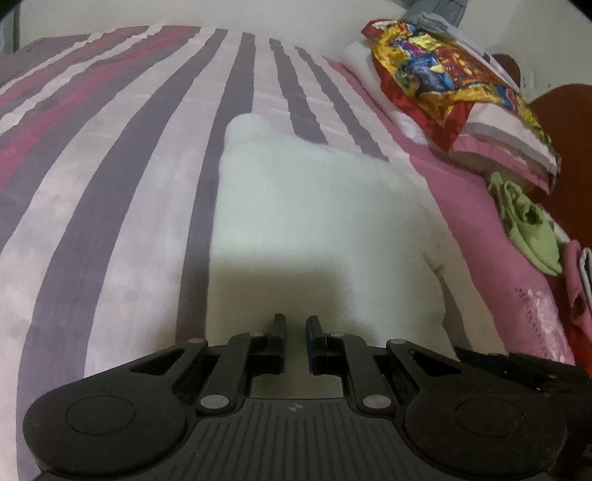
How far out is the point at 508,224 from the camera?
452 millimetres

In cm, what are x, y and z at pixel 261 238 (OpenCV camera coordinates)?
(-2.4, -1.2, 18.7)

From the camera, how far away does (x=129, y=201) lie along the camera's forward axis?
19.3 cm

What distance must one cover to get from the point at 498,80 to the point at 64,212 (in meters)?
0.785

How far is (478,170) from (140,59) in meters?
0.839

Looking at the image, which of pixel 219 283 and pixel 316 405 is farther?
pixel 219 283

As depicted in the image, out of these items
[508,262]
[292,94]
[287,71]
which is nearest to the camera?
[508,262]

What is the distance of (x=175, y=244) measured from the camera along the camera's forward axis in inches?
7.20

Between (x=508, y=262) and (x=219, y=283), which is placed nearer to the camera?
(x=219, y=283)

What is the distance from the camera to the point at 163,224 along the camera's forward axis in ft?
0.620

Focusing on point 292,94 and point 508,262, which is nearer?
point 508,262

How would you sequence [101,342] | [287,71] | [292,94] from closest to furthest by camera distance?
[101,342] → [292,94] → [287,71]

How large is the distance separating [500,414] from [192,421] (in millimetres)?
74

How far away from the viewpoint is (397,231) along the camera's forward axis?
23.5 centimetres

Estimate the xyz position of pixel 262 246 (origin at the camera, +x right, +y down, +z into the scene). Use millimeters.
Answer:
(-23, -6, 183)

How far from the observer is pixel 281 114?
0.370 m

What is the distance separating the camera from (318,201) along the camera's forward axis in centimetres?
22.2

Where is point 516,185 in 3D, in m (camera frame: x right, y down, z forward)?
(0.556, -0.180, 0.521)

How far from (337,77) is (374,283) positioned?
740 mm

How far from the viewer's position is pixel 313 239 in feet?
0.658

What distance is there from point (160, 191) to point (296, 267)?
13.1cm

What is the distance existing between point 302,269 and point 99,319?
13.5 cm

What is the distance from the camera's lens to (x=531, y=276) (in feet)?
1.285
